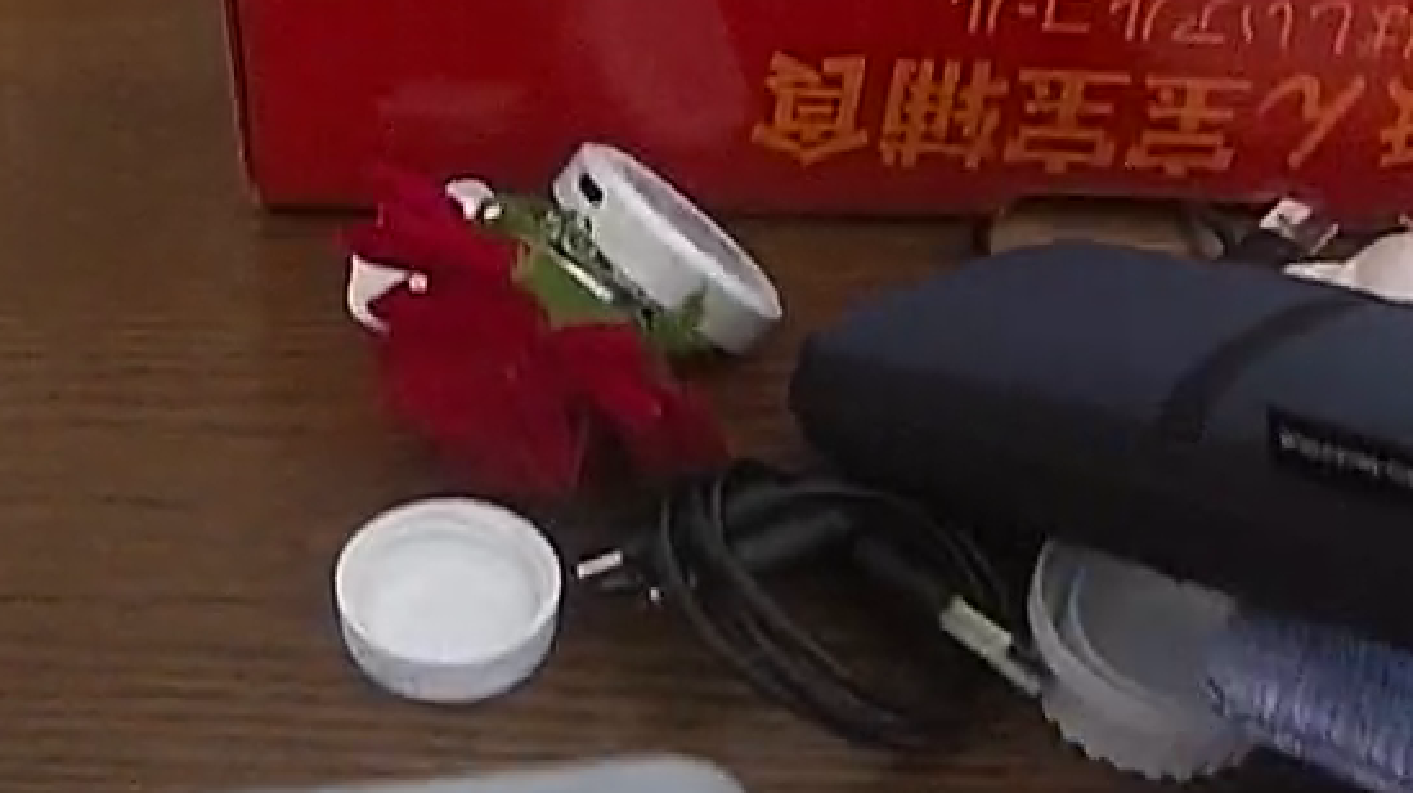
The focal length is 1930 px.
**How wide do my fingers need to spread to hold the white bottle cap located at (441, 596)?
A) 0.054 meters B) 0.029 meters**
B) 0.029 meters

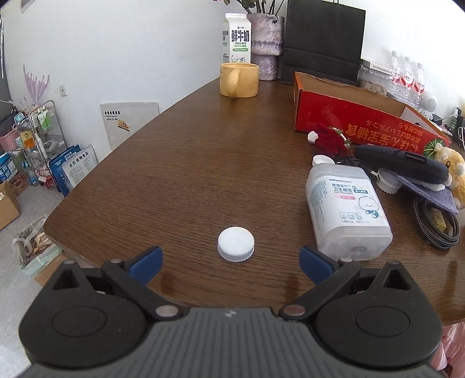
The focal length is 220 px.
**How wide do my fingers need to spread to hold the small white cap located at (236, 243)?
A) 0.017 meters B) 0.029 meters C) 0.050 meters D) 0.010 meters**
B) 0.029 meters

